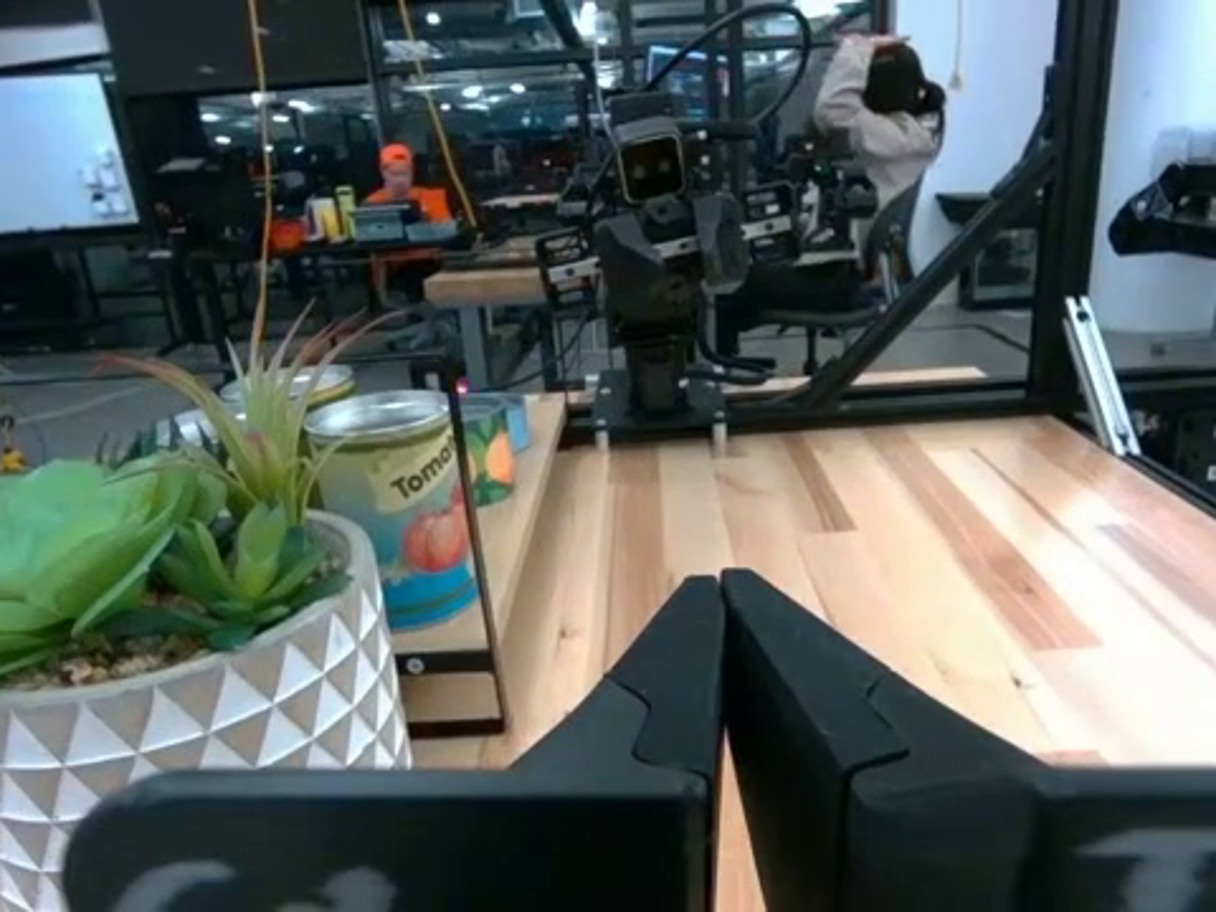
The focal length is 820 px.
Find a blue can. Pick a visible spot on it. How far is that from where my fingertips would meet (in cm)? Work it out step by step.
Where the fingertips would meet: at (714, 608), depth: about 11.0 cm
Blue can: at (391, 490), depth: about 36.0 cm
Ahead = object depth - fingertip depth = 36.0 - 11.0 = 25.0 cm
Right of the fingertips: about -11.9 cm
Down from the fingertips: about -0.8 cm
Straight-line distance = sqrt(ahead^2 + right^2 + down^2) = sqrt(25.0^2 + (-11.9)^2 + (-0.8)^2) = 27.7 cm
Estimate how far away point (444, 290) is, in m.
1.937
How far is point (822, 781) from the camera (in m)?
0.064
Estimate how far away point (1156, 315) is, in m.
3.919
